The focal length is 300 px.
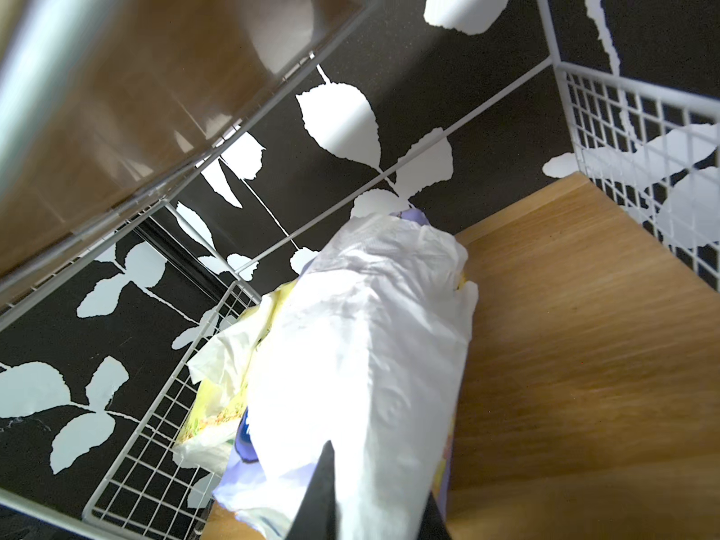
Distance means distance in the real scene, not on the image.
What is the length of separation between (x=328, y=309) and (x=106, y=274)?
0.638 meters

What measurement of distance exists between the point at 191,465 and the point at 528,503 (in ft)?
0.358

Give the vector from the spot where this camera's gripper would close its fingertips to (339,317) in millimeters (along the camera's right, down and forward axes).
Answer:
(-9, -37, 15)

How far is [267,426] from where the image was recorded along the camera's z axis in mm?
106

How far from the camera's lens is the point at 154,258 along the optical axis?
0.623 metres

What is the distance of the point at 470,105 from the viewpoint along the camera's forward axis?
0.851 ft

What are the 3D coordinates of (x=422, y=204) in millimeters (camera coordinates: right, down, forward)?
(71, -67, 339)

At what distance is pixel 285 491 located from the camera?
92 millimetres

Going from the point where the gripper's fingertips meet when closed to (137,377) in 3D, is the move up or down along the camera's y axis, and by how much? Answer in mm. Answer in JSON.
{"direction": "down", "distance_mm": 136}

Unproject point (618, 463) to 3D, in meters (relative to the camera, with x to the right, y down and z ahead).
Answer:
(0.084, 0.058, 0.095)

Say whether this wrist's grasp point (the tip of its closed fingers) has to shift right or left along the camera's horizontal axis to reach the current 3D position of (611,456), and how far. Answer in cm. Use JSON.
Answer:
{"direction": "right", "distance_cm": 8.1}

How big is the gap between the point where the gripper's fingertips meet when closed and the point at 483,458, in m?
0.059

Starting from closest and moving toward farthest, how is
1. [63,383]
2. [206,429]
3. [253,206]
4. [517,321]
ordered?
[517,321] → [206,429] → [253,206] → [63,383]

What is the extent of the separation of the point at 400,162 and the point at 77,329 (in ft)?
1.971

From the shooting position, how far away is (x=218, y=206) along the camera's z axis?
19.50 inches

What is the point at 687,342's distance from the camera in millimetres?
106

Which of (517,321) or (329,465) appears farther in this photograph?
(517,321)

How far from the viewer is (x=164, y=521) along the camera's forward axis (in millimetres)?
72

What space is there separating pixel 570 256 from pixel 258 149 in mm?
353

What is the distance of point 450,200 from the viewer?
0.321 metres

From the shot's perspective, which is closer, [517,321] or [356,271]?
[356,271]

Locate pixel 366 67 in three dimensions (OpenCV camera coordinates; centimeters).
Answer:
(0.7, -16.9, 27.5)

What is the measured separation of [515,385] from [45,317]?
0.688 meters

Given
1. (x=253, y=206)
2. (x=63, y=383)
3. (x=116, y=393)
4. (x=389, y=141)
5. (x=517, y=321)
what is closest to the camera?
(x=517, y=321)

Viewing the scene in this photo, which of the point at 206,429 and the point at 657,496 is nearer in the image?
the point at 657,496

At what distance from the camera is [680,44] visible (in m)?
0.195
